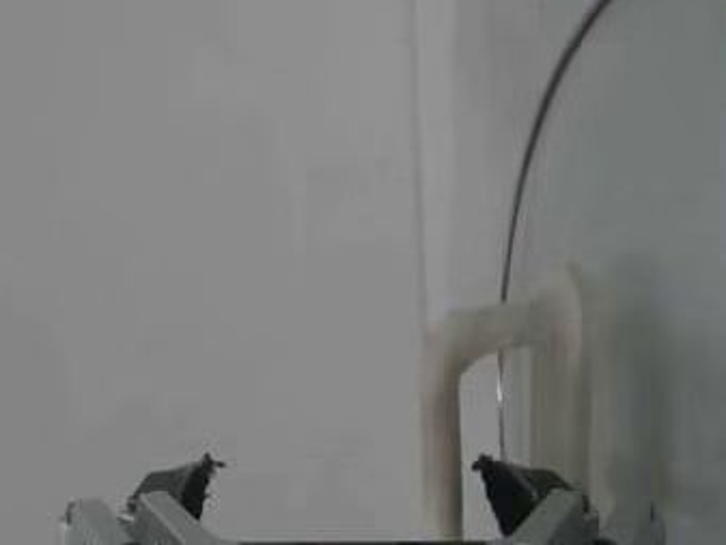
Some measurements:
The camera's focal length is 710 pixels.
> the point at (x=339, y=110) further from lens than the point at (x=720, y=33)
yes
> The point at (x=263, y=436) is how far from the camera? (Unit: m)
0.543
> Report the depth value at the point at (x=692, y=91). (Unit: m)
0.205
> How far into the scene is the point at (x=113, y=179), counting from the camera? (Unit: m)
0.508
> How far away does the point at (x=345, y=222) sit from the point where this was shot? (Unit: m)
0.560
> How distant is the point at (x=692, y=91) from the point at (x=339, y=110)? (Unit: m)
0.375
> what is distance of the point at (x=266, y=457) to the camera
(Unit: m)
0.543
